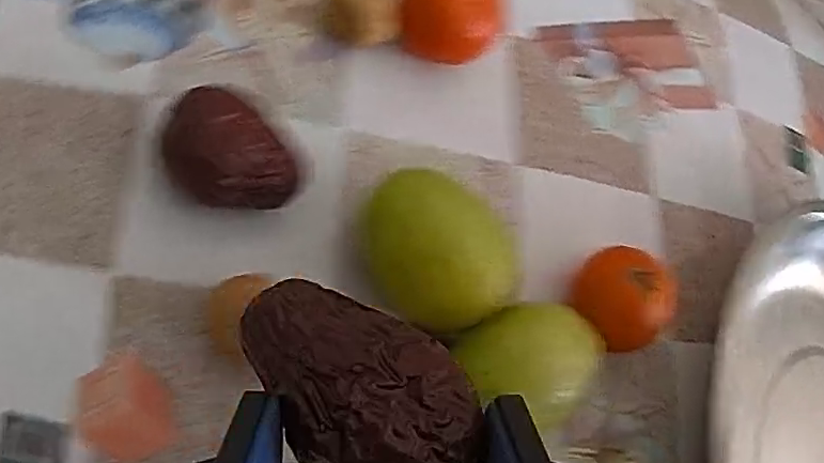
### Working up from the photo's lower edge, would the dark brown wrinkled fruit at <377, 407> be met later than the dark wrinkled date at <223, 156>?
no

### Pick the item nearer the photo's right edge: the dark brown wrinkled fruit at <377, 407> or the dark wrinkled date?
the dark brown wrinkled fruit

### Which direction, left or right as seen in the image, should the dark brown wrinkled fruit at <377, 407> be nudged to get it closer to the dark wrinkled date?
left

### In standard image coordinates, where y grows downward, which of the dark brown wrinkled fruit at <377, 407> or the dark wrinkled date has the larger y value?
the dark brown wrinkled fruit

